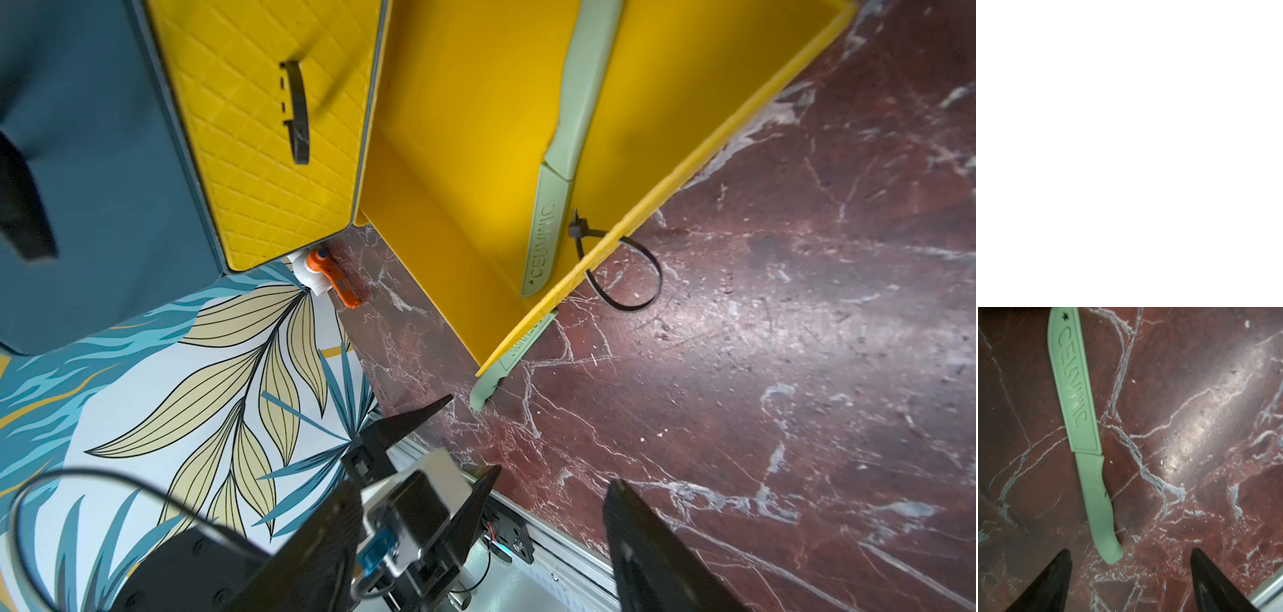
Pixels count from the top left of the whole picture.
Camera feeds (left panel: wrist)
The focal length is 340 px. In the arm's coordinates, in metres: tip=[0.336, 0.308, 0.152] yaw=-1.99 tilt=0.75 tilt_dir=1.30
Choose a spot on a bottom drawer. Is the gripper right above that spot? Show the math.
Bottom drawer: pixel (464, 254)
Where the gripper would land: (663, 291)
Gap right in the picture ≈ -0.124 m
Gap up in the picture ≈ -0.010 m, after correcting for the viewing angle (in raw pixels, the point is above the landing spot)
Picture right, in the arm's axes = (cos(yaw), sin(yaw)) = (cos(-1.99), sin(-1.99)) = (-0.407, -0.913)
Picture up, in the arm's axes = (-sin(yaw), cos(yaw)) = (0.913, -0.407)
Move = gap right × picture right + gap up × picture up = -0.124 × (-0.407, -0.913) + (-0.010) × (0.913, -0.407) = (0.041, 0.117) m
Target = tip + move = (0.336, 0.308) + (0.041, 0.117) = (0.377, 0.425) m
Length of the move = √(0.041² + 0.117²) = 0.124 m
Lined up (within 0.02 m)? 0.124 ≥ 0.02, so no
